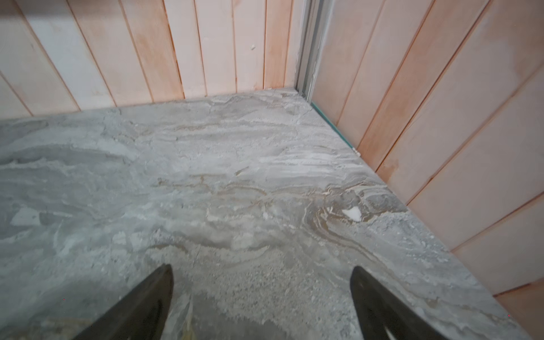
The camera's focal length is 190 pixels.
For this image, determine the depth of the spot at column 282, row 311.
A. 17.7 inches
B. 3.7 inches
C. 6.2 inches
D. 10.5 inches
C
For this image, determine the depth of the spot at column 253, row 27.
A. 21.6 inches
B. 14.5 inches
B
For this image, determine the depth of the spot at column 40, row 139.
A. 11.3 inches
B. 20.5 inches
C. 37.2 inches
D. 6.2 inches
A
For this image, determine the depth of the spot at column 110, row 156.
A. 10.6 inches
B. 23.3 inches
A
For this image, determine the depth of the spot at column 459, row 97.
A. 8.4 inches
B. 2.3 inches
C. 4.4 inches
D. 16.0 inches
A
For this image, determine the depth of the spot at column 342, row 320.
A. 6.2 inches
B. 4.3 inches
A
